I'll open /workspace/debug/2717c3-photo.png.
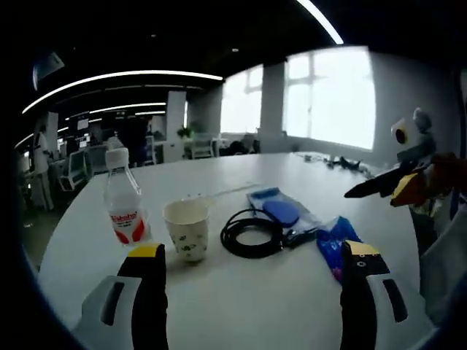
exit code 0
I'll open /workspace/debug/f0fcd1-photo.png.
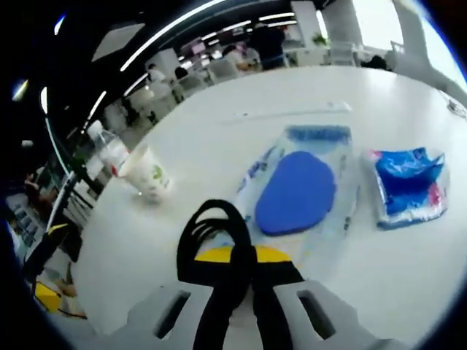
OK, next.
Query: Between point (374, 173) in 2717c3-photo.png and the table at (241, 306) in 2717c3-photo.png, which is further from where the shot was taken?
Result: Point (374, 173) in 2717c3-photo.png.
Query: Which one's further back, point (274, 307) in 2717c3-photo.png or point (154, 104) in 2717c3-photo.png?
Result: Point (154, 104) in 2717c3-photo.png.
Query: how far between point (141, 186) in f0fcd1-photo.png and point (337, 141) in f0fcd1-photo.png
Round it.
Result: 28cm.
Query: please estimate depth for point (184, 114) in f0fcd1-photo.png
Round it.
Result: 56cm.
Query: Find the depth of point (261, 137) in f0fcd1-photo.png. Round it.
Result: 26cm.
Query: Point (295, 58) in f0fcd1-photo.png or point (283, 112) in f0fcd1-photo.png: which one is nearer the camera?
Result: Point (283, 112) in f0fcd1-photo.png.
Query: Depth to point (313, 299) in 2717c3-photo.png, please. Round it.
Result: 14cm.
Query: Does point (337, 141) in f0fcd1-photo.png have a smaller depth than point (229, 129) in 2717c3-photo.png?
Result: Yes.
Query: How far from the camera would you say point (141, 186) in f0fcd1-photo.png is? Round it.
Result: 20cm.
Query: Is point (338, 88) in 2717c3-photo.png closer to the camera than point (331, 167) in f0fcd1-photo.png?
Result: No.
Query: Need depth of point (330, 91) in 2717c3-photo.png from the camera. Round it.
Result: 194cm.
